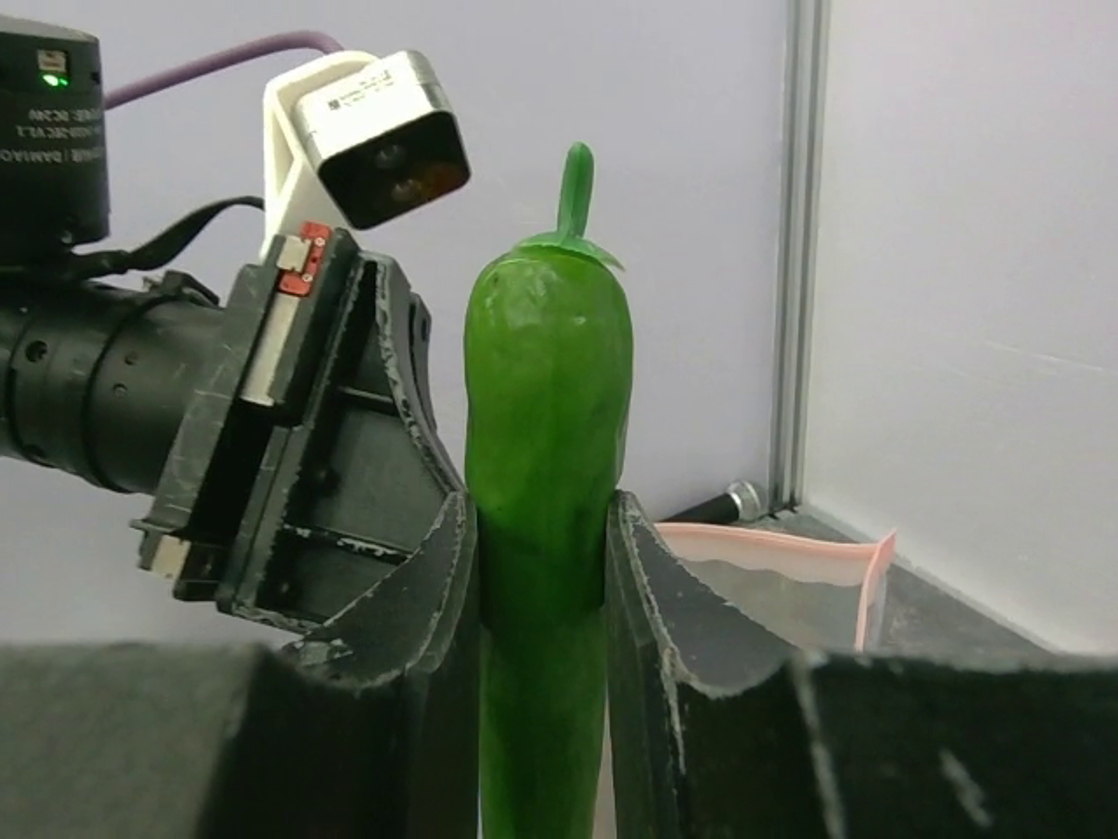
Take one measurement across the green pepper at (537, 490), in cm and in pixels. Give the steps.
Real size ~ 2.6 cm
Edge pixels: (469, 490), (617, 490)
Size in the image = 617 - 469 = 148 px
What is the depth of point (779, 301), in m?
0.86
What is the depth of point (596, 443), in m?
0.13
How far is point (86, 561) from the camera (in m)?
0.64
